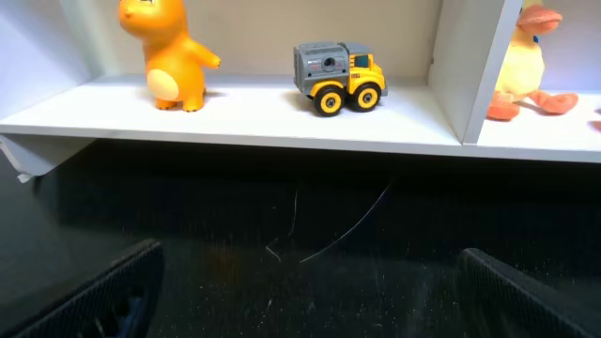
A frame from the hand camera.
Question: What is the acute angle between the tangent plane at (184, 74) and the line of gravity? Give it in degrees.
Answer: ~13°

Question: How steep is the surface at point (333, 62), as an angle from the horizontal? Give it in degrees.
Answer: ~80°

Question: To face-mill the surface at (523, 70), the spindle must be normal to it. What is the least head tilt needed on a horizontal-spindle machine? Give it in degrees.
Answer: ~19°

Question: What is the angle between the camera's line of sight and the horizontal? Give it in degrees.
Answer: ~34°

